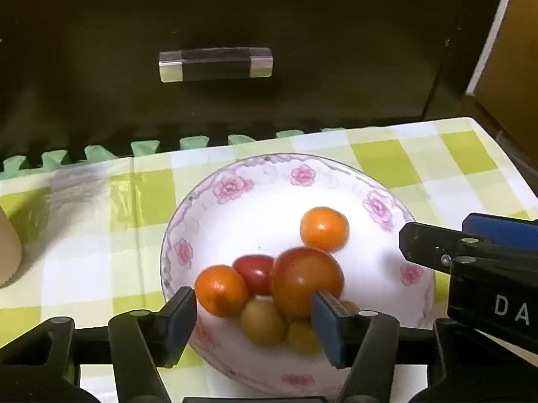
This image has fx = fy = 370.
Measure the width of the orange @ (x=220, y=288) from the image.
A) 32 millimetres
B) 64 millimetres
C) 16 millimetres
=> A) 32 millimetres
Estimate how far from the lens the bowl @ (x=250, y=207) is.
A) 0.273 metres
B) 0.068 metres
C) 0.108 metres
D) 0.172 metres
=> A) 0.273 metres
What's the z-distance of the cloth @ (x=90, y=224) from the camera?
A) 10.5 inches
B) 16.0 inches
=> A) 10.5 inches
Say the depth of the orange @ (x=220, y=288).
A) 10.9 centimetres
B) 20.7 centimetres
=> B) 20.7 centimetres
